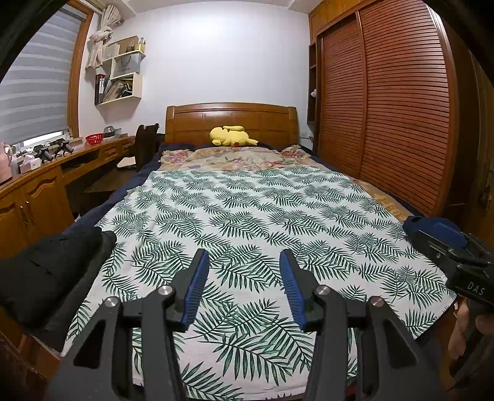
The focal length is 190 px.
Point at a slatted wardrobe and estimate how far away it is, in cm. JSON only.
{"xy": [386, 123], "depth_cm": 82.3}
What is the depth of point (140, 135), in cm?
116.8
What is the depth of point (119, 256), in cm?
41.0
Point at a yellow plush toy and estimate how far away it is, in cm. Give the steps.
Position in the image: (232, 136)
Edge pixels: (208, 136), (249, 136)
Apparent size = 249 - 208 = 41 px
Physical size: about 40.1 cm
Distance from the camera = focal length * physical size / apparent size = 190 * 40.1 / 41 = 185.8 cm
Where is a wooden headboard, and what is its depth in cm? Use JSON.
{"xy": [232, 120], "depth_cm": 187.9}
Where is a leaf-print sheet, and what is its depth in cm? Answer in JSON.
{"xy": [247, 216], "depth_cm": 67.9}
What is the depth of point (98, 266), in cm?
34.1
